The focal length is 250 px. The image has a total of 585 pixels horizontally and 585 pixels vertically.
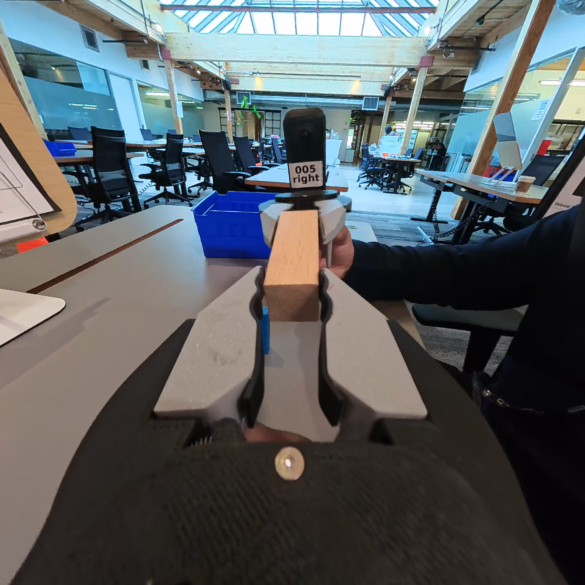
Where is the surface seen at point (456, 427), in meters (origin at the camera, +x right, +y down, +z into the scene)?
(0.040, 0.033, 0.060)

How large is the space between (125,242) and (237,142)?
8.871 ft

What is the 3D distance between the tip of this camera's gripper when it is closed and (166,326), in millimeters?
256

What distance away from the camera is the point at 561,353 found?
289 mm

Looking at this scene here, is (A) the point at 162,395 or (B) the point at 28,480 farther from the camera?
(B) the point at 28,480

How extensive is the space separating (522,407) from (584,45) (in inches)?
229.08

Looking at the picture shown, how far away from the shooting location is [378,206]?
14.817 ft

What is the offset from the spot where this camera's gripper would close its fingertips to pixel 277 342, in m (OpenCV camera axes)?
(-0.019, 0.079, 0.166)

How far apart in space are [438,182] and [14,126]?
357.0 centimetres

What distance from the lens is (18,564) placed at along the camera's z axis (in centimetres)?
14.6

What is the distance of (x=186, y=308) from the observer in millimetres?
370

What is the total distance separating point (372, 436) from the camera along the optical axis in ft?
0.217

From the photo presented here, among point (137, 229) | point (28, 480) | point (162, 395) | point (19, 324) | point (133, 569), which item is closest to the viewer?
point (133, 569)

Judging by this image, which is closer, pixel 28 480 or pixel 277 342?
pixel 28 480

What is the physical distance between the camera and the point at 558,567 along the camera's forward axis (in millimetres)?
242

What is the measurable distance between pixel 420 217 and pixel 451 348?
3.053m

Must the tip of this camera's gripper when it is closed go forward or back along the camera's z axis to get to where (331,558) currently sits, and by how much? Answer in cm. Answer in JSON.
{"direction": "back", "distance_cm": 11.4}

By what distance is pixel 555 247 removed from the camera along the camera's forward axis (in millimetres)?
323

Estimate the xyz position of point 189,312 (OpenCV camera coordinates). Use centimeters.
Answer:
(-15.2, 3.0, 36.2)

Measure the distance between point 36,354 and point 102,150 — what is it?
2974 millimetres

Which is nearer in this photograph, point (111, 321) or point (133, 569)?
point (133, 569)

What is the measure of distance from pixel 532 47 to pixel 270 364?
486.7 centimetres

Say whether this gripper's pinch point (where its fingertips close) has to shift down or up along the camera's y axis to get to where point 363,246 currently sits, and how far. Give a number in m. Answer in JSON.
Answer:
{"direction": "up", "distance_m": 0.058}

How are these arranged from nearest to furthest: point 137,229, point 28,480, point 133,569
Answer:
point 133,569, point 28,480, point 137,229

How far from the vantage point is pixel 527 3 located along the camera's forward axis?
390.4cm

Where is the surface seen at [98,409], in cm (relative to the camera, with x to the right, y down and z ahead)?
(-18.1, 10.9, 22.9)

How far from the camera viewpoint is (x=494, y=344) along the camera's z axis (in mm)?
529
